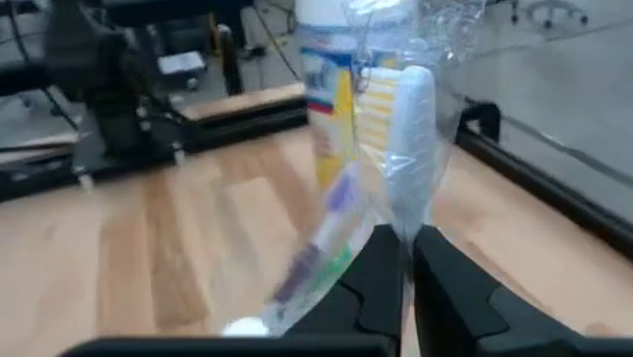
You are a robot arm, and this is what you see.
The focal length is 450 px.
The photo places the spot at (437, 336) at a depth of 7.6 cm.
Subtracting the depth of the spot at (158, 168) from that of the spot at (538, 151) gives 162.7 cm.
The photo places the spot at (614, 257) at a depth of 34.8 cm.
